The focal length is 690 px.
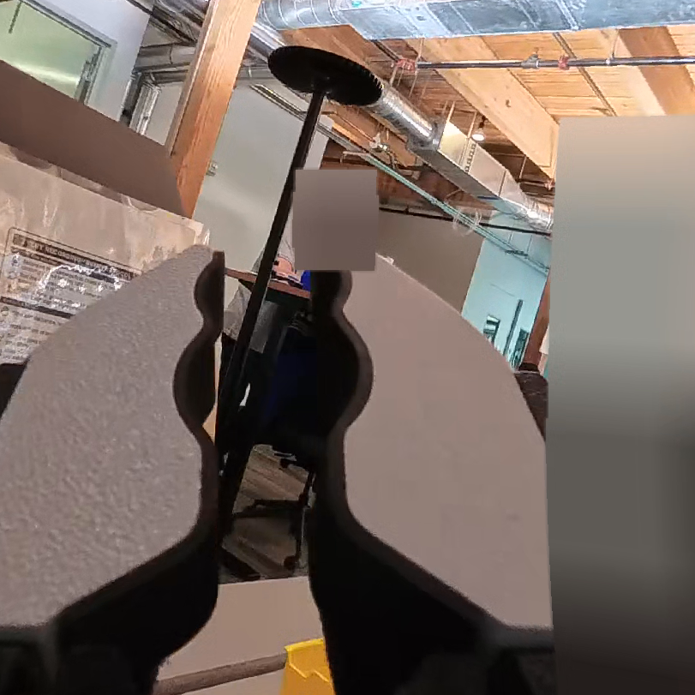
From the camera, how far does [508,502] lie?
3.12 inches

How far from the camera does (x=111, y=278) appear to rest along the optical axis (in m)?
0.560

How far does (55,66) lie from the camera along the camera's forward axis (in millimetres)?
4279

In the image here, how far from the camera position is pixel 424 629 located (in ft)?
0.229

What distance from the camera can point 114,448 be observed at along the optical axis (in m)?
0.080

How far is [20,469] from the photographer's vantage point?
0.249 feet

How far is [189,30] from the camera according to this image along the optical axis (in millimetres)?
4336
